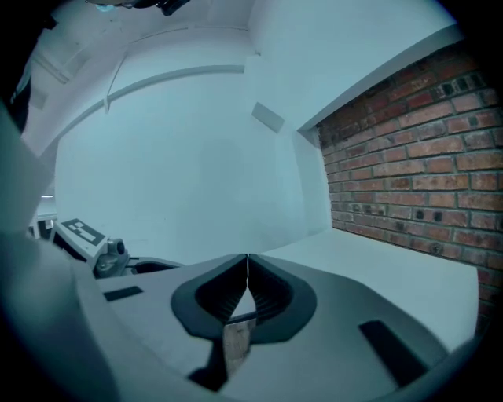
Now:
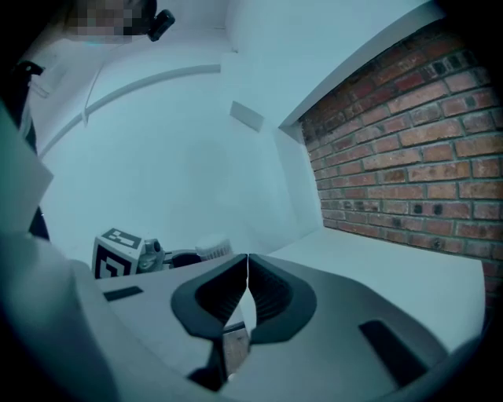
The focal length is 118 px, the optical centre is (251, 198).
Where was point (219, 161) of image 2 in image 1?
[239, 157]
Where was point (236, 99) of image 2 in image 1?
[260, 100]
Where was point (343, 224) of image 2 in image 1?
[351, 226]
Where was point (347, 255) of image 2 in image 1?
[353, 253]
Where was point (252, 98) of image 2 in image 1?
[274, 101]
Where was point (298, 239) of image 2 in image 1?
[307, 237]
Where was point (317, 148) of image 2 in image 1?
[331, 152]
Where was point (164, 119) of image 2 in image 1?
[189, 113]
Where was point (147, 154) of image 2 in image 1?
[170, 144]
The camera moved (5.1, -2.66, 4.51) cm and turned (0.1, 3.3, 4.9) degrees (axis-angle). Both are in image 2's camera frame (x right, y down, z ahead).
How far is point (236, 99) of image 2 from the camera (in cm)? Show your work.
Match in image 1: (260, 100)
Lens distortion: too large to triangulate
Depth ≈ 56.2 cm
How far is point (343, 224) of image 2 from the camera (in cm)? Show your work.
Match in image 1: (351, 226)
Lens distortion: too large to triangulate
Depth ≈ 52.3 cm
